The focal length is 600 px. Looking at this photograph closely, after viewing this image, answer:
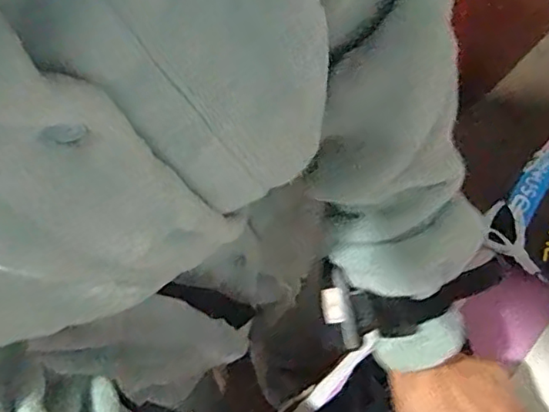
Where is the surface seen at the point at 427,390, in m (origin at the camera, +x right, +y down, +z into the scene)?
(0.109, 0.128, 0.417)

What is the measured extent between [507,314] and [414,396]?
0.19 meters

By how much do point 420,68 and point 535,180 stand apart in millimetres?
314

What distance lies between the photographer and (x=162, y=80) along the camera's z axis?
0.21 m

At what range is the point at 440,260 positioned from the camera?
386 millimetres

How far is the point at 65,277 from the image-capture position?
0.29m

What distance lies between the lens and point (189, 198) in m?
0.26

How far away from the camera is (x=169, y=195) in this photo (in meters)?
0.25

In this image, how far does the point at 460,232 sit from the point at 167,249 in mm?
201

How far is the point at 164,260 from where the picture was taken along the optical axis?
1.012 feet

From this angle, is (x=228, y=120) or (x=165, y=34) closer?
(x=165, y=34)

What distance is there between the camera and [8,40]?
17.2 centimetres

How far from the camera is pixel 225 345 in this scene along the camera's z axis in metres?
0.56

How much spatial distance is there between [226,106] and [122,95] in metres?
0.04

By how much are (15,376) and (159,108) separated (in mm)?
231

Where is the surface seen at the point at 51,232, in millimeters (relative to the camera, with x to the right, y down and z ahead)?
(-81, 9, 246)

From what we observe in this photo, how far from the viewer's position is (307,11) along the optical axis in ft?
0.73

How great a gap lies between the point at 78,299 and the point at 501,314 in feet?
1.29

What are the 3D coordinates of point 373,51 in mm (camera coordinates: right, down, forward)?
(51, -77, 290)
